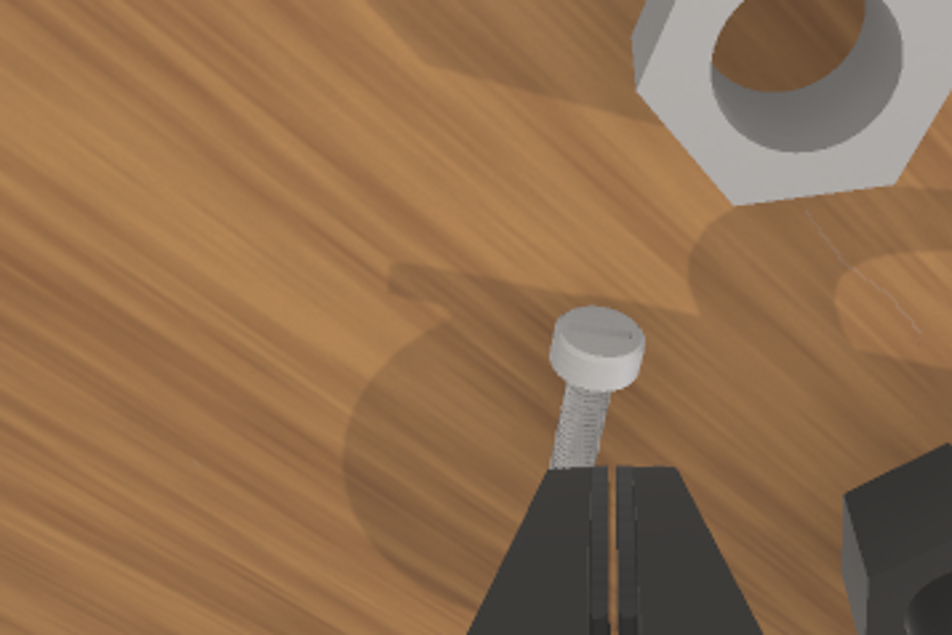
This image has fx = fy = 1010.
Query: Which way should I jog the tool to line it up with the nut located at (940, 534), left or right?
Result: right
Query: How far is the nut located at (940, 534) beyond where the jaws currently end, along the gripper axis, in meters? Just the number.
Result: 0.045
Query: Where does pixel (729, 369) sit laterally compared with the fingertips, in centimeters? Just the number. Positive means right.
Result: 2.1
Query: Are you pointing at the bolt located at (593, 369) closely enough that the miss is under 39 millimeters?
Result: yes
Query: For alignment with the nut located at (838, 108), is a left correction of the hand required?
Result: no
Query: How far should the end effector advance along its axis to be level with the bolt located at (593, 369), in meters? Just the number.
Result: 0.048
